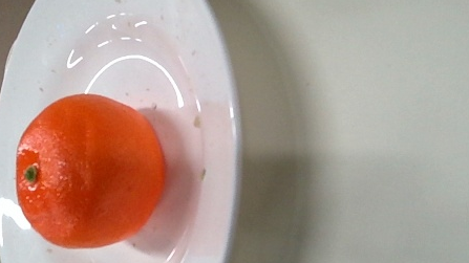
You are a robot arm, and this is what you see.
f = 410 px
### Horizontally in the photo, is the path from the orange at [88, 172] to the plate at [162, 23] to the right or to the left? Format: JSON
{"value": "right"}

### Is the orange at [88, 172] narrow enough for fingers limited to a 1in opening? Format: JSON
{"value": false}

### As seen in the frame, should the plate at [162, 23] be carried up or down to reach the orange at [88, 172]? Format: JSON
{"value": "down"}

